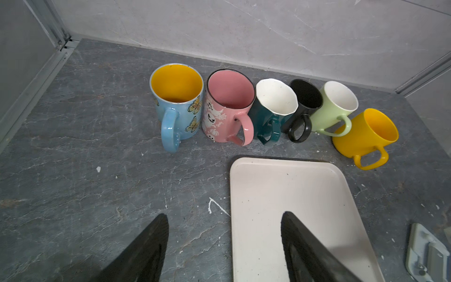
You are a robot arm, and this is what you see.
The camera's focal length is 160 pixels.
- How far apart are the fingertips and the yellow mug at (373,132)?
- approx. 387 mm
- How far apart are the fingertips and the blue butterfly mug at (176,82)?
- approx. 262 mm
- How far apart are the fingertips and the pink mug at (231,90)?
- approx. 257 mm
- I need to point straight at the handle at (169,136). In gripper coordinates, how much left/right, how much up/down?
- 81 mm left / 22 mm down
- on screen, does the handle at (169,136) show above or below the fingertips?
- above
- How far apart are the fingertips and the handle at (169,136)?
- approx. 171 mm
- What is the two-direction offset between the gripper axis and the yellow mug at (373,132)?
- 309 mm right / 57 mm down
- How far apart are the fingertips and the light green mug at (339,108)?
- approx. 353 mm
